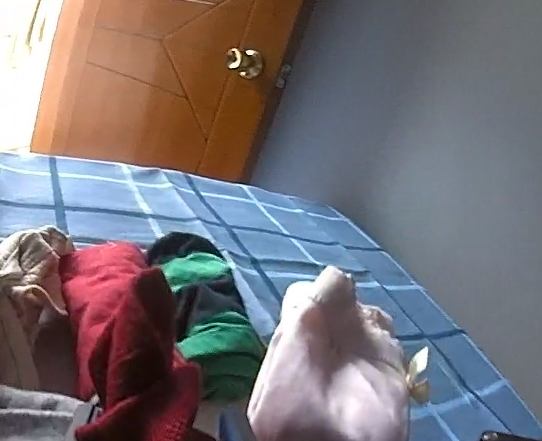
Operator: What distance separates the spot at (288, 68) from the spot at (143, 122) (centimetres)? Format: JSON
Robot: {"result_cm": 44.4}
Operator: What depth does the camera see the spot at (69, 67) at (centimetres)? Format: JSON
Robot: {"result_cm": 135.5}
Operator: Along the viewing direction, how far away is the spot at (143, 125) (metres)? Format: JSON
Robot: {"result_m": 1.125}
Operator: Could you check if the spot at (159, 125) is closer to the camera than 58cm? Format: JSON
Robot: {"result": false}
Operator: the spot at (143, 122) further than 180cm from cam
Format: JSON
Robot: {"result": false}
